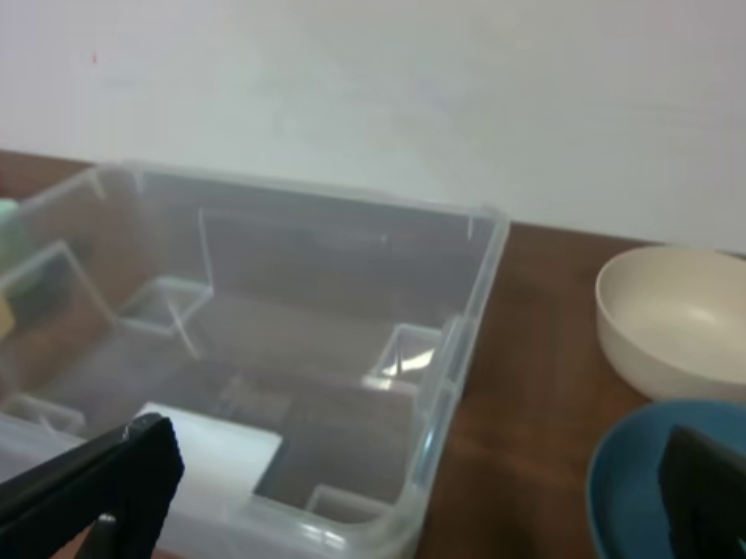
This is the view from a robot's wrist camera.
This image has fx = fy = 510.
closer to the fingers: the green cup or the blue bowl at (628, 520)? The blue bowl — that one's closer.
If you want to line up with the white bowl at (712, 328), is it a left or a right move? Right.
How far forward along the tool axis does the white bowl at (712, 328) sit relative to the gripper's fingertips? About 318 mm along the axis.
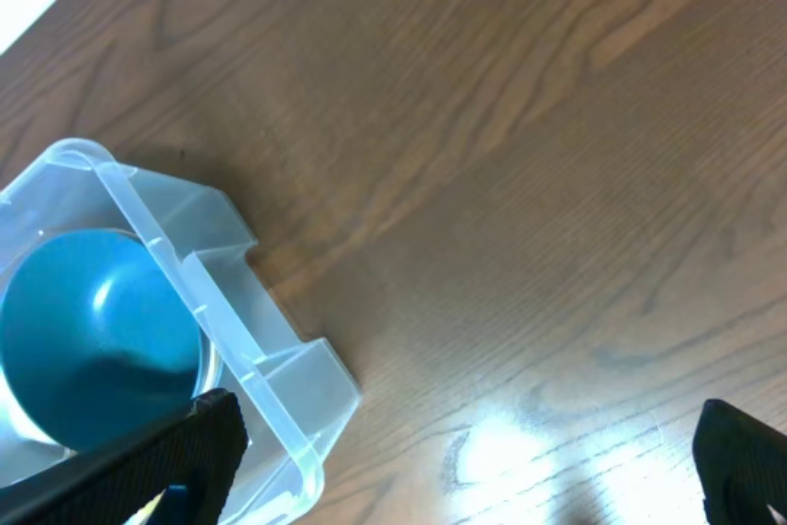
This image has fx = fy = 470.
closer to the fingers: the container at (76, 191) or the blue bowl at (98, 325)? The container — that one's closer.
